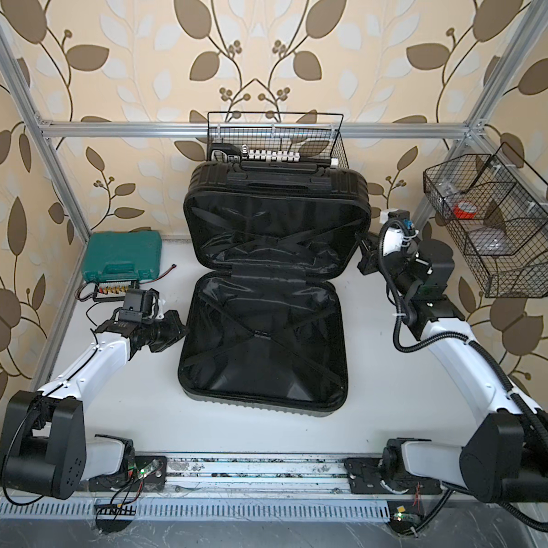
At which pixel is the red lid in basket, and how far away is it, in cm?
(466, 210), 82.7 cm
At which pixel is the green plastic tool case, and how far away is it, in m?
(109, 256), 1.133 m
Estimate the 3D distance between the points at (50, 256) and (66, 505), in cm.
67.5
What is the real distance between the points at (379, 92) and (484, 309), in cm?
64.8
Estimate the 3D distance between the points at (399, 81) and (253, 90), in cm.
36.9
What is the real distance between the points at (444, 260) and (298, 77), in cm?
57.9
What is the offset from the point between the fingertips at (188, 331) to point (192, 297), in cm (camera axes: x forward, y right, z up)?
6.8, 0.5, 8.3
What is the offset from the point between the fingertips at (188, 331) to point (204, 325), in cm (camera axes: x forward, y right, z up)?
11.6, 3.4, -0.2
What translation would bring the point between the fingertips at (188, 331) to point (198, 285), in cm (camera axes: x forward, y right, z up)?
11.0, 1.7, 11.6
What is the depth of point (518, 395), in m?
0.433
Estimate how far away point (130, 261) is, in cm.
110.3
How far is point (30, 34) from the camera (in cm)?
79.0
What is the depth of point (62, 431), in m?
0.426
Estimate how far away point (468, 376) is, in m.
0.485
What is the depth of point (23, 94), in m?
0.865
